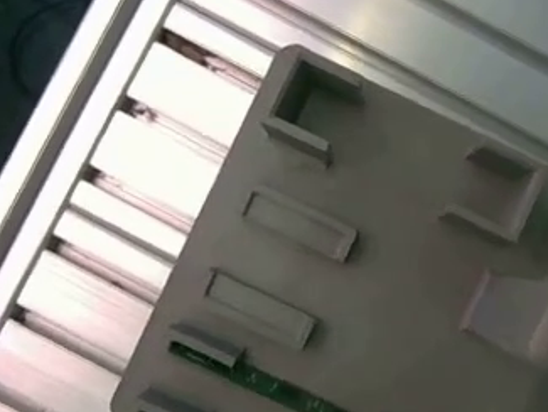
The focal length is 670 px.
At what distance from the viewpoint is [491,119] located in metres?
0.333

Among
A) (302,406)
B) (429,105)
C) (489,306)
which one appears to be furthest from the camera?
(429,105)

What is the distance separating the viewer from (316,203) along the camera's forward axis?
332 millimetres

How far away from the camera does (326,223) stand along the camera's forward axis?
0.320 m

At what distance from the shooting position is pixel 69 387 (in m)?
0.348

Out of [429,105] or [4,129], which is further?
[4,129]

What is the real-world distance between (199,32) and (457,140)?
141 millimetres

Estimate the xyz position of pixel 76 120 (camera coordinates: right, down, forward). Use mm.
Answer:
(-99, -43, 358)

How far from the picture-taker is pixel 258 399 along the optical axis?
32.9 centimetres

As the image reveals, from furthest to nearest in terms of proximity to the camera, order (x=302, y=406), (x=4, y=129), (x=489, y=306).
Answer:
(x=4, y=129) > (x=302, y=406) > (x=489, y=306)

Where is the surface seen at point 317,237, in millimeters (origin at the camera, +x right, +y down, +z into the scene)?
(21, 15, 323)

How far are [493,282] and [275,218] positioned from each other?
0.109 metres

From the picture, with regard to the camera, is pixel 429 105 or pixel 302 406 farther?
pixel 429 105

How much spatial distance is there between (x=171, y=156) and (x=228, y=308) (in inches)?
3.29

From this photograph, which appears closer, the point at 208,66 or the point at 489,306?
the point at 489,306

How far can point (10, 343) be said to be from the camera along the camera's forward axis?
35.3 cm

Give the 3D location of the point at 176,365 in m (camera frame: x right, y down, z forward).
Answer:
(-0.048, 0.079, 0.333)

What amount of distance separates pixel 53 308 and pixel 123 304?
36 millimetres

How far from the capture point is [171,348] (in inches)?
12.25

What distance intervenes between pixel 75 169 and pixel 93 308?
2.77 inches

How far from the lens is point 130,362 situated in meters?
0.338

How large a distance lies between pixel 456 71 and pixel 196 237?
155mm

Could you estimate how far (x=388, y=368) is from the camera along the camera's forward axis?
323 mm
